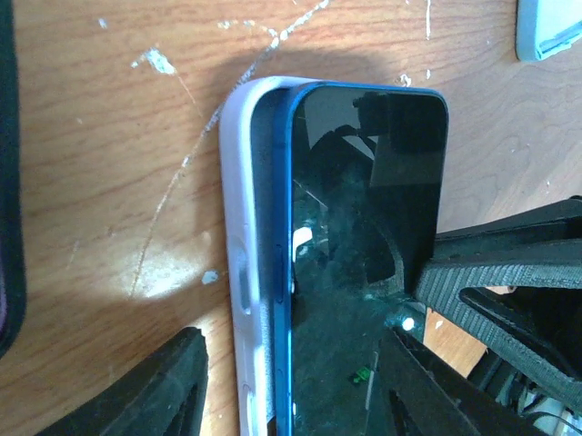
How far from the camera would you say the pale lilac phone case located at (238,236) is? Tell me briefly. -> Somewhere near 93 mm.
Point (409,15) is how far from the pale lilac phone case located at (238,236)? Answer in a sentence. -> That's roughly 114 mm.
Is point (323,342) more in the foreground than point (442,247)? -> Yep
